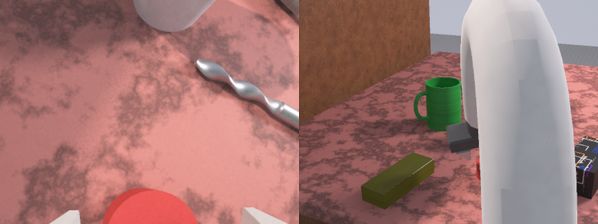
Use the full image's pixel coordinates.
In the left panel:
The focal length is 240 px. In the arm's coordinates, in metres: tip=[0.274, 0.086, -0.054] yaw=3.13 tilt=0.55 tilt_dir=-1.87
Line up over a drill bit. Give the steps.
Drill bit: at (271, 104)
Spot straight below the gripper: (154, 216)
Offset right in the image ≈ 0.090 m
Offset up in the image ≈ 0.065 m
Image right, in the arm's axes = (cos(yaw), sin(yaw)) = (cos(3.13), sin(3.13)) = (-1.000, 0.012)
Image up, in the arm's axes = (-sin(yaw), cos(yaw)) = (-0.012, -1.000)
Move = offset right * image right + offset up * image up = 0.090 * (-1.000, 0.012) + 0.065 * (-0.012, -1.000) = (-0.091, -0.064) m
Goal = tip + move = (0.274, 0.086) + (-0.091, -0.064) = (0.183, 0.022) m
Length of the move = sqrt((-0.091)^2 + (-0.064)^2) = 0.111 m
Lined up before the move (within 0.02 m)? 0.111 >= 0.02, so no
